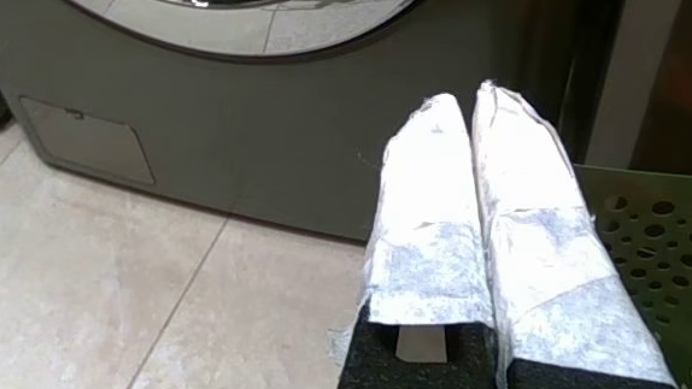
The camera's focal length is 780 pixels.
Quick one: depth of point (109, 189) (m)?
1.071 meters.

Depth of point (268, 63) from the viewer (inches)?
30.1 inches.

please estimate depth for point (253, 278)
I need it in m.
0.967 meters.

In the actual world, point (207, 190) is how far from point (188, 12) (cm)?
29.6 centimeters.

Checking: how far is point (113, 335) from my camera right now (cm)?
93.5 centimeters.

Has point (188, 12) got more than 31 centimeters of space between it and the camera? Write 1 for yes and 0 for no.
1

